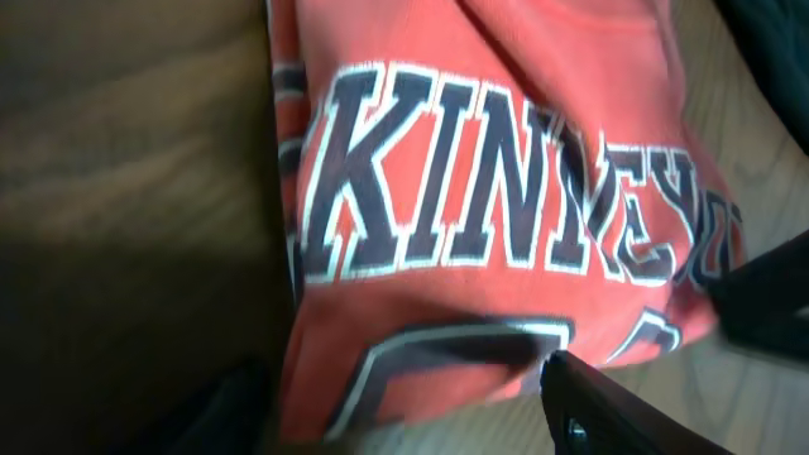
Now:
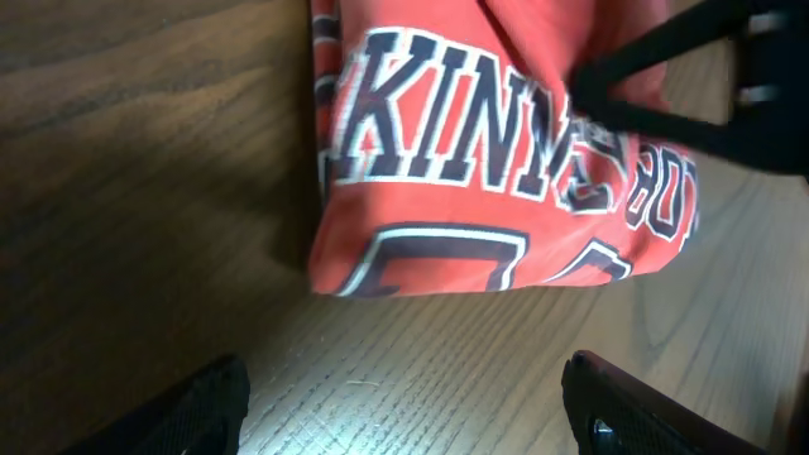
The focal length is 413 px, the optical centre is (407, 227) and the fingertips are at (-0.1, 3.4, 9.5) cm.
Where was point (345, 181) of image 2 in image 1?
[319, 279]
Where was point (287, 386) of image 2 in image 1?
out of view
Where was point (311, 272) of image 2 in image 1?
[282, 413]
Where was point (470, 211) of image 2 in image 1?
[494, 298]
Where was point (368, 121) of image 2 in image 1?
[343, 194]
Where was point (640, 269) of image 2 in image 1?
[690, 334]
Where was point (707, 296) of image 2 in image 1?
[763, 353]
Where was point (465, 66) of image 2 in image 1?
[470, 106]
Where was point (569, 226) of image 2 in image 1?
[623, 301]
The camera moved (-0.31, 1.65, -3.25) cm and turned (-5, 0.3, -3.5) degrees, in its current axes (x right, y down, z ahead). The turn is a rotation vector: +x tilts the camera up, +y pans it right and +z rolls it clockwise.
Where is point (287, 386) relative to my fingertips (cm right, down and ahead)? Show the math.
In image 1: out of view, so can't triangulate
Estimated depth ≈ 12.5 cm
Right of the camera = (x - centre x) · depth / focal length = (287 - 407) · 12.5 / 413 = -3.6 cm
Down from the camera = (y - centre y) · depth / focal length = (386 - 227) · 12.5 / 413 = 4.8 cm
From the fingertips = (right, down, depth) - fingertips = (-3.6, 4.8, 12.5) - (-0.1, 3.4, 9.5) = (-3.5, 1.4, 3.0) cm
Between the fingers? no
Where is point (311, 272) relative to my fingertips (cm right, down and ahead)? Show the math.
In image 1: (282, 413)
Lens distortion: small
Without the rotation = (282, 413) rotated by (5, -0.3, 3.5) degrees = (274, 364)
Parallax in y = 364 - 272 = 92 px
Pixels from centre = 364 - 227 = 137 px
Depth = (focal length · move down - pixels from centre · move ahead) / parallax = (413 · 1.65 - 137 · (-3.25)) / 92 = (681.45 - (-445.25)) / 92 = 1126.7 / 92 = 12.2 cm
Right of the camera = (x - centre x) · depth / focal length = (311 - 407) · 12.2 / 413 = -2.8 cm
Down from the camera = (y - centre y) · depth / focal length = (272 - 227) · 12.2 / 413 = 1.3 cm
From the fingertips = (right, down, depth) - fingertips = (-2.8, 1.3, 12.2) - (-0.1, 3.4, 9.5) = (-2.7, -2.1, 2.7) cm
Between the fingers? no
